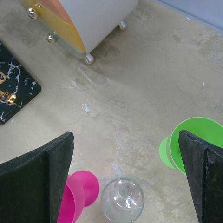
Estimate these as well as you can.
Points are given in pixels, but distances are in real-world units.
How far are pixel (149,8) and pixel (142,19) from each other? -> roughly 40 millimeters
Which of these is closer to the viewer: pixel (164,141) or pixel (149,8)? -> pixel (164,141)
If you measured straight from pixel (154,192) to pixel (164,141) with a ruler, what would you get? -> roughly 109 millimeters
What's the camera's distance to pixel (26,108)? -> roughly 465 millimeters
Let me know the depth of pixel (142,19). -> roughly 482 millimeters
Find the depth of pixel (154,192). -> roughly 373 millimeters
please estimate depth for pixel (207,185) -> roughly 92 millimeters
